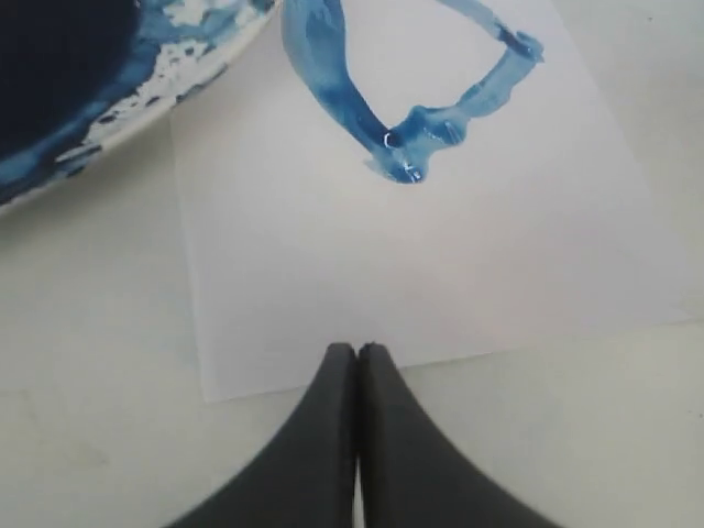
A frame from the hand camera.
Operator: If the jaws kept going straight ahead, would they pass within 20 millimetres of the large white paper sheet at pixel (440, 286)?
Robot: No
Operator: What distance along the pointing axis separates the jaws from the large white paper sheet at pixel (440, 286) (mm)?
Robot: 67 millimetres
